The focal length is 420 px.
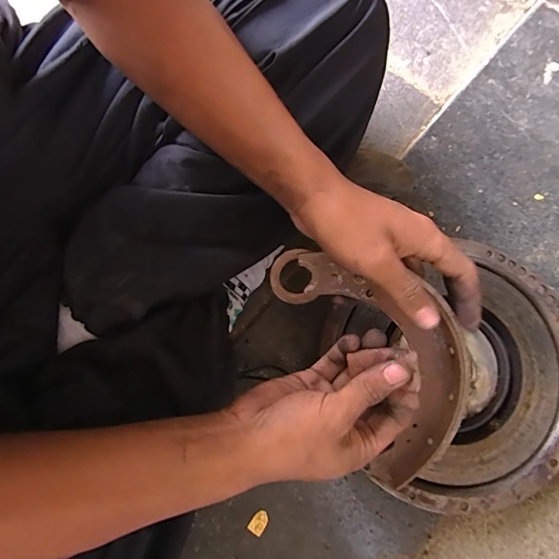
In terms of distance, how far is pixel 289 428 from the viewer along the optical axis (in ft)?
0.885

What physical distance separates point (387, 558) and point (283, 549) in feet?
0.359

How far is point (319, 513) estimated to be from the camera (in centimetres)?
45.0

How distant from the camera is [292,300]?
33.2 cm

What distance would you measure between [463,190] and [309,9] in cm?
30.2

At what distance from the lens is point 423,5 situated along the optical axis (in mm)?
591

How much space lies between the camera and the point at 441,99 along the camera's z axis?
556 mm

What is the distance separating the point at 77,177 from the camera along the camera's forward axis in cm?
37.9

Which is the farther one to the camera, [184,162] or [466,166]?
[466,166]

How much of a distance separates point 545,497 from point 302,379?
1.093 ft

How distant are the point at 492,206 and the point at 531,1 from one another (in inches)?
12.85

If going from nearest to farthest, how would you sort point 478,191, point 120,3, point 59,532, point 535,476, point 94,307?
point 59,532
point 120,3
point 94,307
point 535,476
point 478,191

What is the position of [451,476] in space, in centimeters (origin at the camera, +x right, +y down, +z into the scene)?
(16.7, 19.2, 40.7)

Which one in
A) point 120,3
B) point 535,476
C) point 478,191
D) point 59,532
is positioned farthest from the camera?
point 478,191

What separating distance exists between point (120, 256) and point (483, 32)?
0.573 meters

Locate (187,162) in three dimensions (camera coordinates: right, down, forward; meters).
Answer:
(-0.079, -0.100, 0.359)

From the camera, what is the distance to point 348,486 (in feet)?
1.490

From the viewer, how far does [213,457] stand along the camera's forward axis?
0.268m

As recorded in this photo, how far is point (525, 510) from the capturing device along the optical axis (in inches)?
17.76

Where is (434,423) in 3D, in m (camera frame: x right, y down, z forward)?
(0.137, 0.128, 0.372)

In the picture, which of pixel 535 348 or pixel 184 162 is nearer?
pixel 184 162

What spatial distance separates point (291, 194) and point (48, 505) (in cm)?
24.0

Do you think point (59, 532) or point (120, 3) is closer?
point (59, 532)
